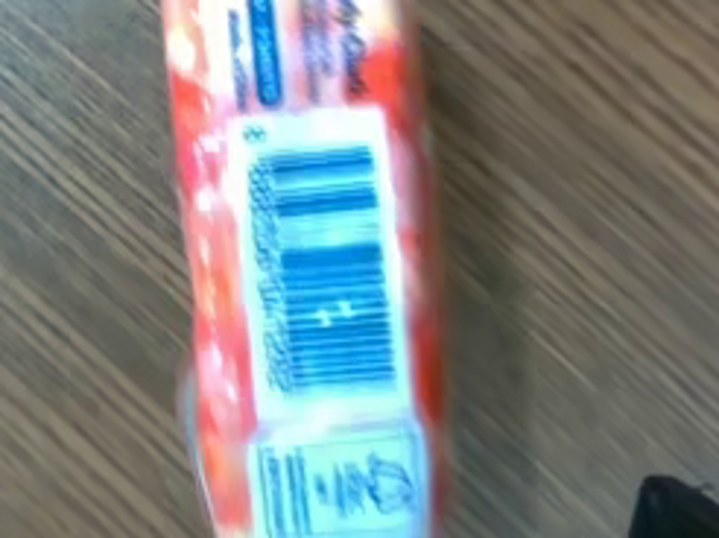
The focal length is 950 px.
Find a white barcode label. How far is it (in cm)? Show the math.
Position in the image: (311, 176)
Edges: (303, 114), (334, 402)
Span in the image = √((334 - 303)² + (402 - 114)²) = 290 px
True span ≈ 3.0 cm
Depth = focal length × true span / span in the image = 950 × 3.0 / 290 = 9.8 cm
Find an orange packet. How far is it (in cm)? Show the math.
Position in the image: (311, 407)
Edges: (185, 227), (433, 214)
Span in the image = √((433 - 185)² + (227 - 214)²) = 248 px
True span ≈ 2.6 cm
Depth = focal length × true span / span in the image = 950 × 2.6 / 248 = 10.0 cm
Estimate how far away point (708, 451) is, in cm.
14.5
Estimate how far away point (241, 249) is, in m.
0.10
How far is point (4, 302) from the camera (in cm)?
15.5
